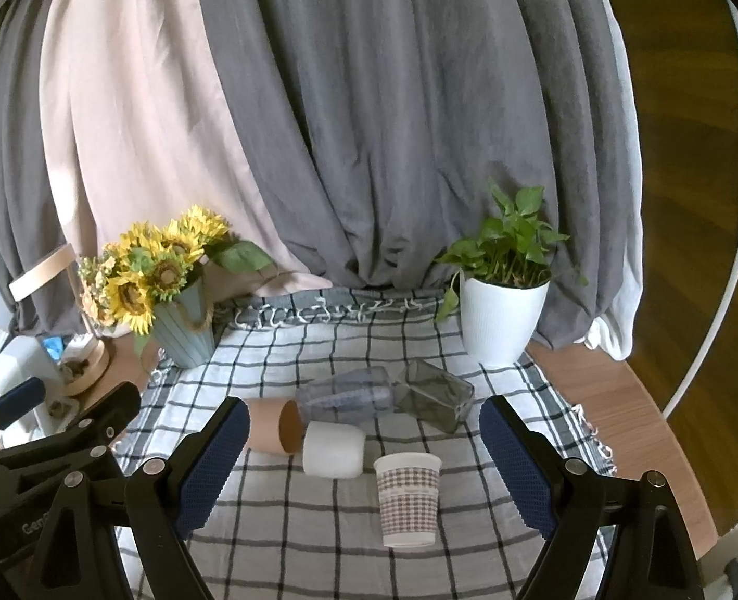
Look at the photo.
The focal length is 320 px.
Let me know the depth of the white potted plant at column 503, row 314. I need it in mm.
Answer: 423
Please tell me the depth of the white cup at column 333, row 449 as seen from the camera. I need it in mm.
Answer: 319
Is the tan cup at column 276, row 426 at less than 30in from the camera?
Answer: Yes
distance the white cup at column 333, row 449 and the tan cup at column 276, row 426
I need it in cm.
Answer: 7.4
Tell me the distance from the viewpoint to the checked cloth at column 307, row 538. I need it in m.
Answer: 0.274
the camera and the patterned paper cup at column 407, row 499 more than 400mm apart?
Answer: No
